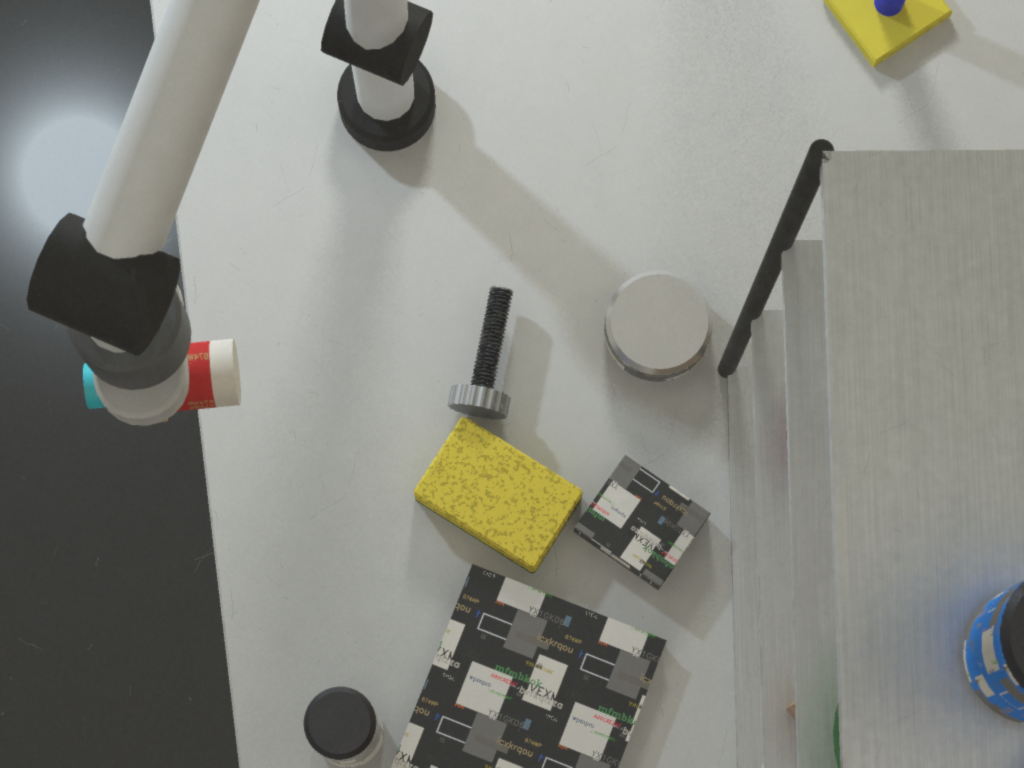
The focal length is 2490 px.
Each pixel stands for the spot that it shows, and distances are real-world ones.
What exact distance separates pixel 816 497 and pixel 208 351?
1.323ft

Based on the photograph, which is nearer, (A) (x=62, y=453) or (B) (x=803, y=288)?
(B) (x=803, y=288)

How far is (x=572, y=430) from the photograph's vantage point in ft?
6.520

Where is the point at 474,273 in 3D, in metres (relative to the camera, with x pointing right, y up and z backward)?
(-0.030, 0.089, -2.012)

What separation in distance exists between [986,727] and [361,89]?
821 mm

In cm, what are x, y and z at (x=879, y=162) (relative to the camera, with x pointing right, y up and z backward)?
(20.8, 12.5, -140.6)

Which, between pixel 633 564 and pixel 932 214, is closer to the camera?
pixel 932 214

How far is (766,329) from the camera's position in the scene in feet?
5.877

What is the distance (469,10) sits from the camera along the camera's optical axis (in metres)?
2.057

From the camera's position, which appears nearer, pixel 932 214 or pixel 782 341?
pixel 932 214

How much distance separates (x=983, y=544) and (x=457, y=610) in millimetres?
658

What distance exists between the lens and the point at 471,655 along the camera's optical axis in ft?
6.349

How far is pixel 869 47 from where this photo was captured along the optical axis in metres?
2.037

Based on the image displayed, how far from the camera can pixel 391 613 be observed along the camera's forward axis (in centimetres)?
195.7

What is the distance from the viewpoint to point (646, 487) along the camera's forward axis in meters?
1.951

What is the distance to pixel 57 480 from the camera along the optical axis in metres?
2.773

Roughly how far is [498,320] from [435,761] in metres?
0.349

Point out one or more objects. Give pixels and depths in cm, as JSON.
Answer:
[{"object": "can", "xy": [658, 326], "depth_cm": 196.9}, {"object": "bolt", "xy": [486, 364], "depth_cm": 196.5}]
